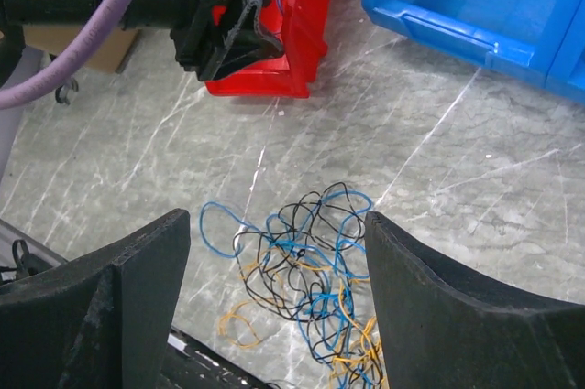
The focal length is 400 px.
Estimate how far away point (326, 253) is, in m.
0.366
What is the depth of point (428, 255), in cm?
9.7
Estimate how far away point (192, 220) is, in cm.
45.0
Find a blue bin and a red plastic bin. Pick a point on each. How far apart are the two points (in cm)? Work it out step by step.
Blue bin: pixel (484, 4), depth ≈ 33.6 cm
Red plastic bin: pixel (279, 77), depth ≈ 37.2 cm
Offset across the image ≈ 18.4 cm
Depth offset = 37.2 − 33.6 = 3.6 cm
Distance = √(offset across the image² + depth offset²) = √(18.4² + 3.6²) = 18.7 cm
